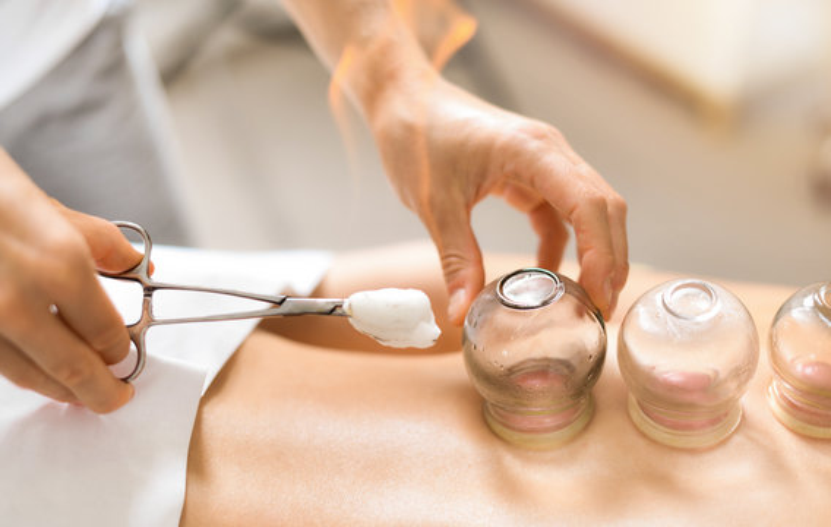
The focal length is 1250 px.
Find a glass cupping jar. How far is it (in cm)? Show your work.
Pixel: (534, 356)
Edges: (527, 268), (542, 448)
Size in the image = sqrt((542 - 527)^2 + (448 - 268)^2) = 181 px
Real size ≈ 8.0 cm
Distance = focal length * real size / size in the image = 1250 * 8.0 / 181 = 55.2 cm
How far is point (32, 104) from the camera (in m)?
0.809
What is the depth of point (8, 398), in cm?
58.3
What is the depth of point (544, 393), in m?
0.555
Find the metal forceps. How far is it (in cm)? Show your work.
Pixel: (157, 286)
Edges: (101, 274), (344, 312)
Size in the image = sqrt((344 - 101)^2 + (312 - 274)^2) = 246 px
Real size ≈ 11.2 cm
Distance = focal length * real size / size in the image = 1250 * 11.2 / 246 = 56.9 cm
